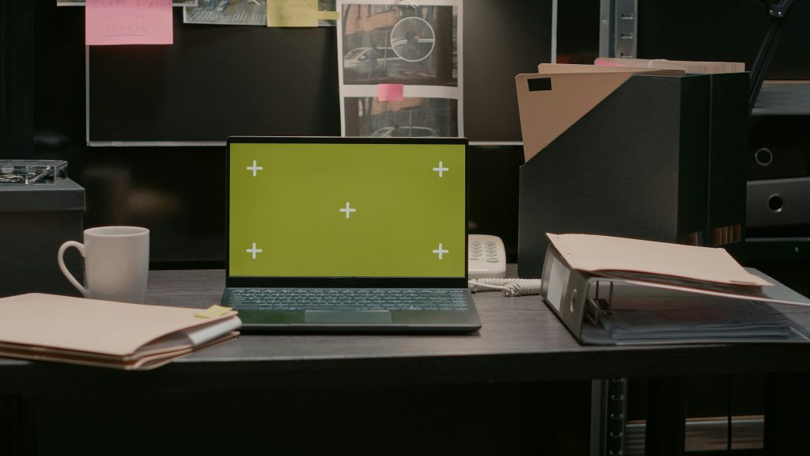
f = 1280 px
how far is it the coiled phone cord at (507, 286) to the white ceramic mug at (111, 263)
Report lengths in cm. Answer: Approximately 54.3 cm
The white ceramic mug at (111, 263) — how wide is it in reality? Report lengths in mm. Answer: Approximately 119 mm
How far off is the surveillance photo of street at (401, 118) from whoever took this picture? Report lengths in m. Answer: Approximately 2.038 m
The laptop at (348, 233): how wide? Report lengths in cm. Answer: Approximately 32.5 cm
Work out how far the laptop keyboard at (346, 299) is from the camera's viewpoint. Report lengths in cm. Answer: Approximately 170.0 cm
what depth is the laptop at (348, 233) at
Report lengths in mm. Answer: Approximately 1765 mm
